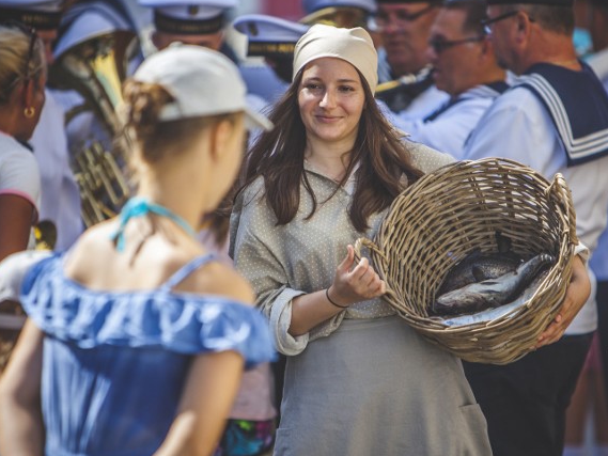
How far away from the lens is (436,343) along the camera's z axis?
6082 mm

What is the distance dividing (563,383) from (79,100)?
2773 mm

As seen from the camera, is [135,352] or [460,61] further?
[460,61]

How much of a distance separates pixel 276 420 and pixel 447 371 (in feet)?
9.49

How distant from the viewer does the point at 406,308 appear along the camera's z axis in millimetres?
5975

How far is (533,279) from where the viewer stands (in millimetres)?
6189

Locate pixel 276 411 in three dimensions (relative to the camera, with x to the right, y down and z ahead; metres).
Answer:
(-0.11, 0.70, 8.94)

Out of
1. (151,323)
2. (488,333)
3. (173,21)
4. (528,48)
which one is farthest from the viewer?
(173,21)

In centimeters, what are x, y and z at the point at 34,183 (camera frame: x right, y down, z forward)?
(-80, -13, 704)

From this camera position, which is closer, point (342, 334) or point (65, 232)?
point (342, 334)

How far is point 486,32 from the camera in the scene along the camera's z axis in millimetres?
9597

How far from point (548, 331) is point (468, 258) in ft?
1.78

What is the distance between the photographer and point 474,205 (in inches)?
257

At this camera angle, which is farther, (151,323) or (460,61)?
(460,61)

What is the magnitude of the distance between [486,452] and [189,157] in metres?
2.27

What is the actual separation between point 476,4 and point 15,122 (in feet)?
11.0

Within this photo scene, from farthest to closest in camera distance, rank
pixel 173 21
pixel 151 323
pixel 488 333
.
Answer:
pixel 173 21
pixel 488 333
pixel 151 323

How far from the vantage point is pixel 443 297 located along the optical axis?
627 centimetres

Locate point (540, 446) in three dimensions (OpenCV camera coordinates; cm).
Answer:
(82, 76, 810)

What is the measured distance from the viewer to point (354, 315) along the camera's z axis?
248 inches

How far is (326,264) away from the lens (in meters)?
6.32

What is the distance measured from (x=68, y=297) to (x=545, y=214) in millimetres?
2150

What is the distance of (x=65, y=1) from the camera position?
1032cm
